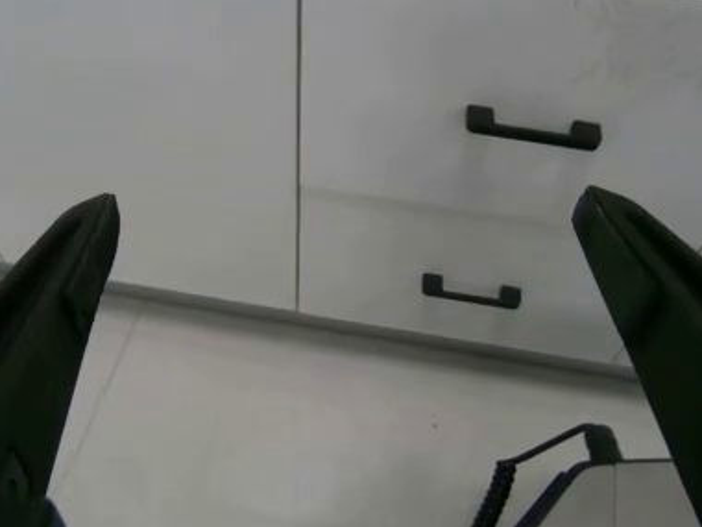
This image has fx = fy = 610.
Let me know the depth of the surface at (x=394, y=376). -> 78.5 cm
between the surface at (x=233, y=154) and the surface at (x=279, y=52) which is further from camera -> the surface at (x=233, y=154)
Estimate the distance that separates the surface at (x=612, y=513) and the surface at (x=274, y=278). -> 37.9 cm
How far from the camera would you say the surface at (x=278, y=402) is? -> 74.5 cm
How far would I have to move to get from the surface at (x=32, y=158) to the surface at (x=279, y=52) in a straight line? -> 28.1 cm
